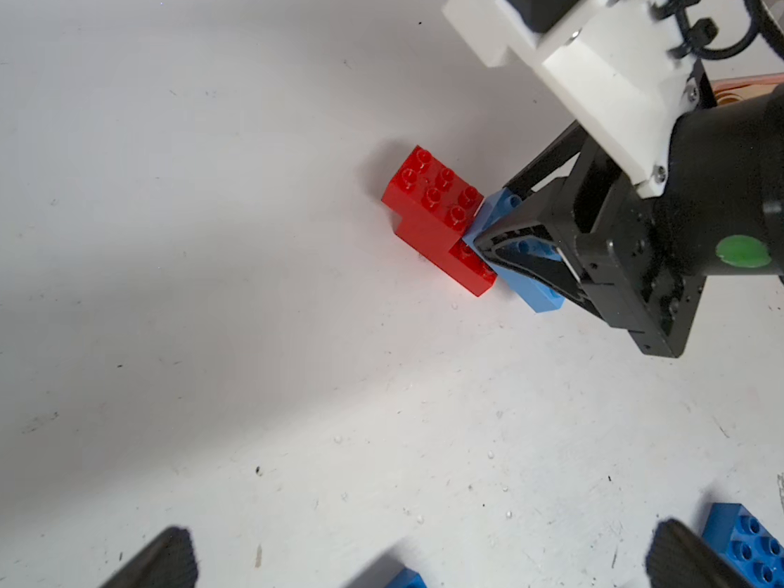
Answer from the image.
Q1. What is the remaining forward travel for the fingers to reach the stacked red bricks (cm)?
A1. 18.4 cm from the fingertips.

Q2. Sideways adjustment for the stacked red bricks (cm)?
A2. 1.0 cm to the right, approximately.

